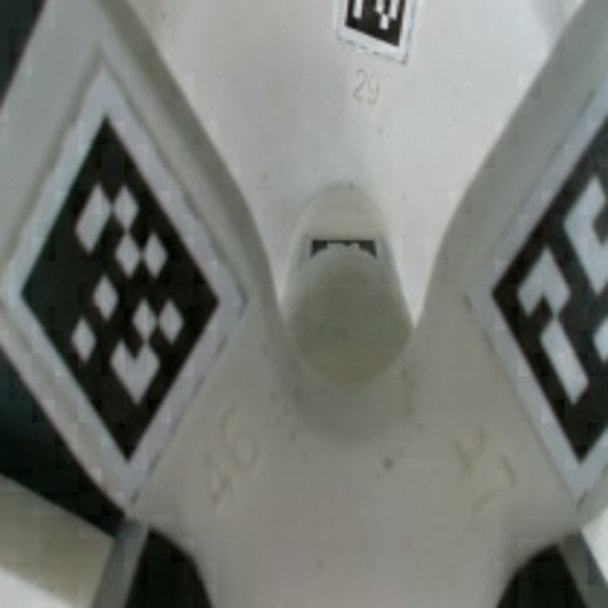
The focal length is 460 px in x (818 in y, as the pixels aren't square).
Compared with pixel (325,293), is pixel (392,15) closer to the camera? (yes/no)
No.
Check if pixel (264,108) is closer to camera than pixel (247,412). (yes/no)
No.
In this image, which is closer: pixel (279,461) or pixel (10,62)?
Pixel (279,461).
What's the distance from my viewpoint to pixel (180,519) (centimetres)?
About 7.1 centimetres.
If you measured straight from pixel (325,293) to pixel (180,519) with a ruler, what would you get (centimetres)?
About 4.7 centimetres.
